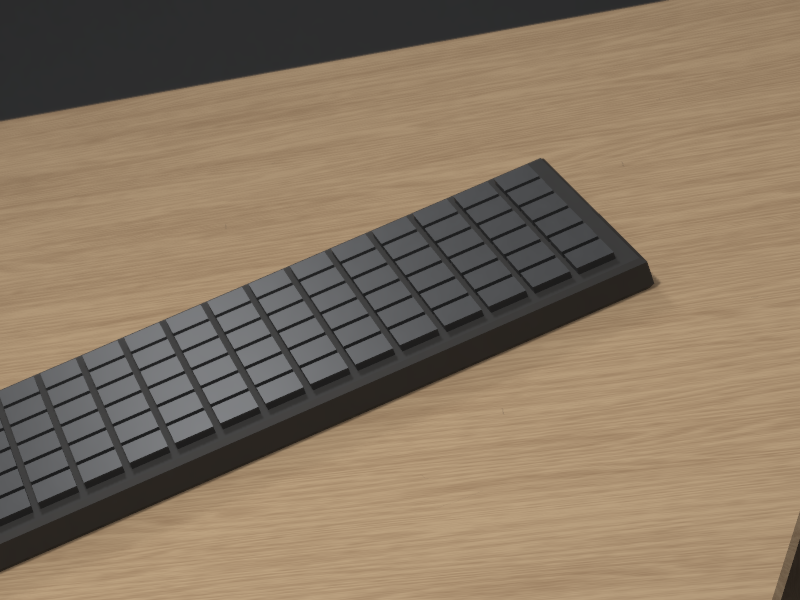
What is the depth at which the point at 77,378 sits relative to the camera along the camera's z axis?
3.851 feet

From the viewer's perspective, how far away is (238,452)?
109.3cm

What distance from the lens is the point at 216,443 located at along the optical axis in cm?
109.1

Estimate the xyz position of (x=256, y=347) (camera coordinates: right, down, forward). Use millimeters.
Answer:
(-58, 19, 1145)

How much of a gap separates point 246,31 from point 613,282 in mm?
2472

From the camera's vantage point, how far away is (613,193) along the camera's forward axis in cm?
120.3

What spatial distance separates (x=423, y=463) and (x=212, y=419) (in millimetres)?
100

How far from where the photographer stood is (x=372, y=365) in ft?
3.624

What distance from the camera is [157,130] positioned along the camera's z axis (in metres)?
1.441

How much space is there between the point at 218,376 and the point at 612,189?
195 mm

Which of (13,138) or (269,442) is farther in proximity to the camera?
(13,138)

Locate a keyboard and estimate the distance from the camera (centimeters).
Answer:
[301,353], 112.7 centimeters

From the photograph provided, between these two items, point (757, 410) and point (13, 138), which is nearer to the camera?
point (757, 410)

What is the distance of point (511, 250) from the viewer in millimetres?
1147

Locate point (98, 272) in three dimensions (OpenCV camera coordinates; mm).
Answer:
(-139, -13, 1307)

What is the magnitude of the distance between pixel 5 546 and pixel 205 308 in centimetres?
16.5

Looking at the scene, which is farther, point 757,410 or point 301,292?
point 301,292

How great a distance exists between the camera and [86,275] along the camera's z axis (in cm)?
130.9
